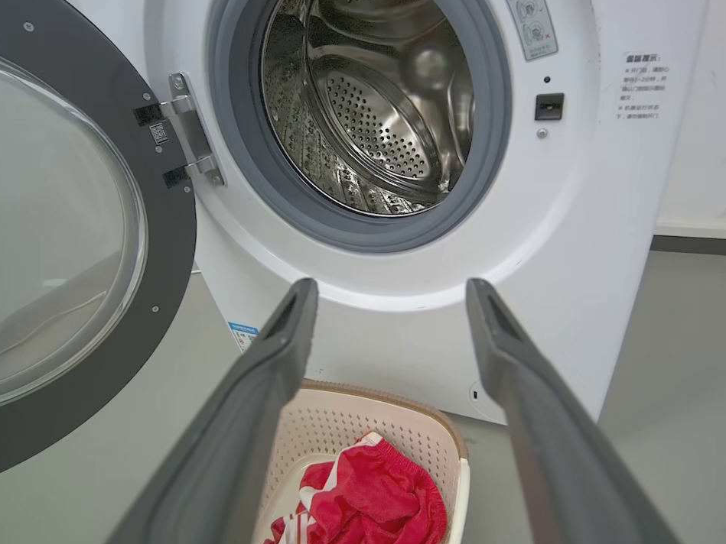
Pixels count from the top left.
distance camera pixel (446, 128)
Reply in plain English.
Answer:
73.8 centimetres, roughly.
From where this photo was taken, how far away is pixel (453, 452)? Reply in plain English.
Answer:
It's 44.8 centimetres away.
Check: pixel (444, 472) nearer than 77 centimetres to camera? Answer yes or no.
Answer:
Yes.
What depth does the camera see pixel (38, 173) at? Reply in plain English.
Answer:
38.4 centimetres from the camera.
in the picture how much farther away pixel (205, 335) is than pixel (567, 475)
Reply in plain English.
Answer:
Just about 86.8 centimetres.
